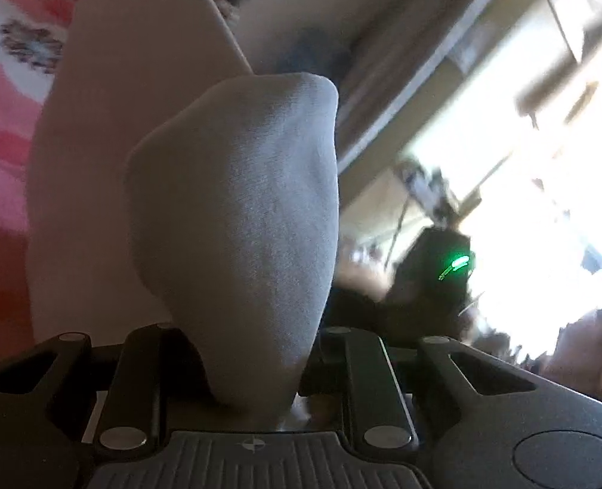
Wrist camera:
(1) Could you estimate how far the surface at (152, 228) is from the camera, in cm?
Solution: 8.3 cm
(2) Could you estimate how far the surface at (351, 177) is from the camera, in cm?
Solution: 207.7 cm
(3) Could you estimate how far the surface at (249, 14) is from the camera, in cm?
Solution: 171.4 cm
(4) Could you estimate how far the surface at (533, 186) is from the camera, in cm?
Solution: 282.9 cm
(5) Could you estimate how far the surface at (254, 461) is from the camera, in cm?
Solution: 6.0 cm
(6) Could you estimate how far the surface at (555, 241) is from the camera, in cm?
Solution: 272.1 cm
